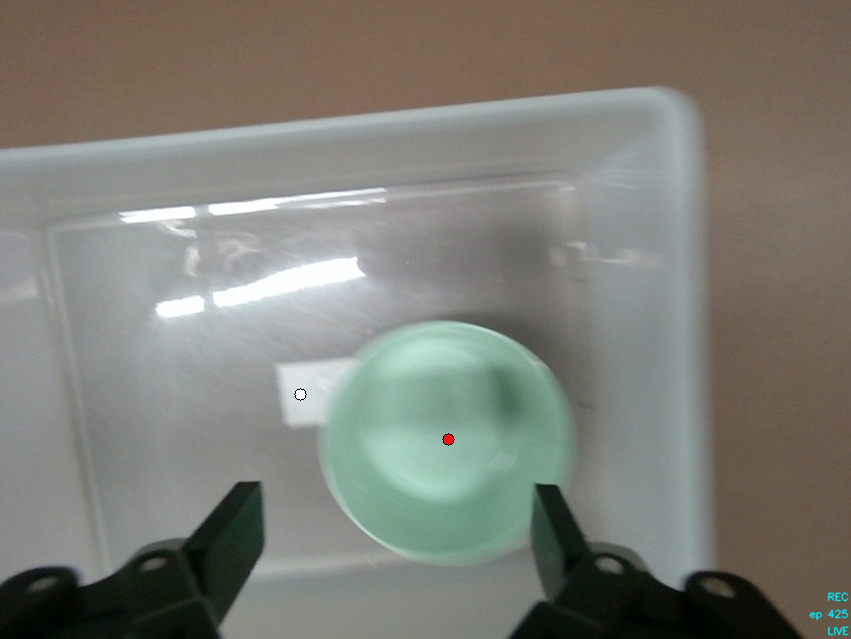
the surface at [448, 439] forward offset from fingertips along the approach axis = 134 millimeters
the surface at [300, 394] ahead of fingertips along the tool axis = 131 millimeters
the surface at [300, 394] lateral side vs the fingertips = left
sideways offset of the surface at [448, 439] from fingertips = right by 21 millimeters
